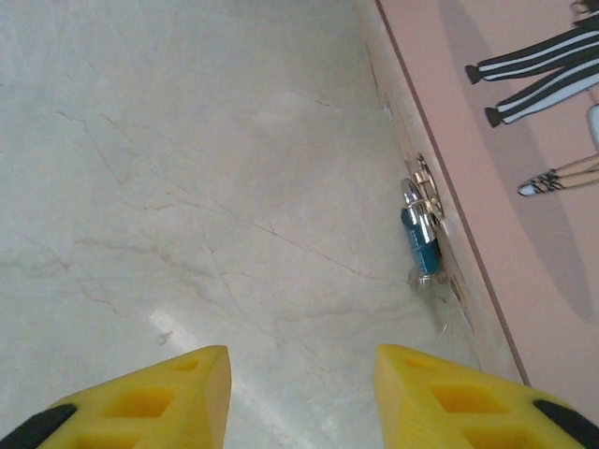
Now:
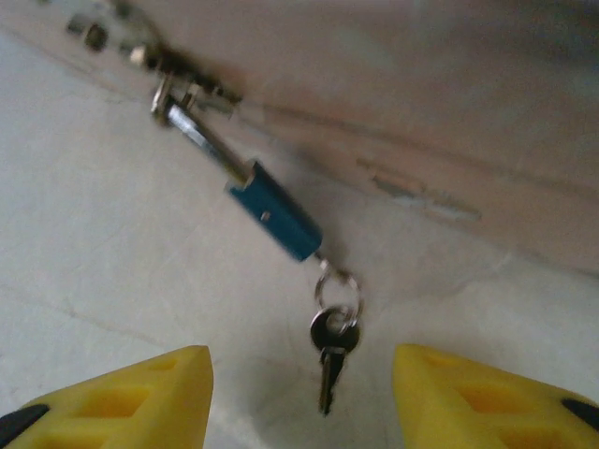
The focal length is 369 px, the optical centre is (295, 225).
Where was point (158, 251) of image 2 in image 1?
[343, 206]
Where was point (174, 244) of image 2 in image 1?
[355, 204]
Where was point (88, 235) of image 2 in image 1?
[292, 186]
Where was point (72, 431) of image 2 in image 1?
on the gripper
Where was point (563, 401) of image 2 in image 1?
on the gripper
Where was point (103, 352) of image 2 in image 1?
[293, 260]
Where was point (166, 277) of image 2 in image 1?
[346, 222]
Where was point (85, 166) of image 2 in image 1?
[296, 141]
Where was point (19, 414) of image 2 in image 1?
on the gripper
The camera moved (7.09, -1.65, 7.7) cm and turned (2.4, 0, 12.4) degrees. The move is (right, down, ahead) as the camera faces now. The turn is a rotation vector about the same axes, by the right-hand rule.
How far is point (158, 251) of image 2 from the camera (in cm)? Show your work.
In image 1: (343, 206)
Lens distortion: small
Without the rotation = (343, 206) rotated by (-2.4, 0, -12.4) degrees = (339, 212)
Disparity in x = 339 - 158 = 181 px
Pixels from centre = 339 - 295 = 44 px
Depth = (focal length * move right - pixels from centre * move ahead) / disparity = (369 * 7.09 - 44 * 7.7) / 181 = (2616.21 - 338.8) / 181 = 2277.41 / 181 = 12.6 cm
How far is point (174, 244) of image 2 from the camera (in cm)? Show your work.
In image 1: (355, 204)
Lens distortion: small
Without the rotation = (355, 204) rotated by (-2.4, 0, -12.4) degrees = (351, 207)
Disparity in x = 351 - 174 = 177 px
Pixels from centre = 351 - 295 = 56 px
Depth = (focal length * move right - pixels from centre * move ahead) / disparity = (369 * 7.09 - 56 * 7.7) / 177 = (2616.21 - 431.2) / 177 = 2185.01 / 177 = 12.3 cm
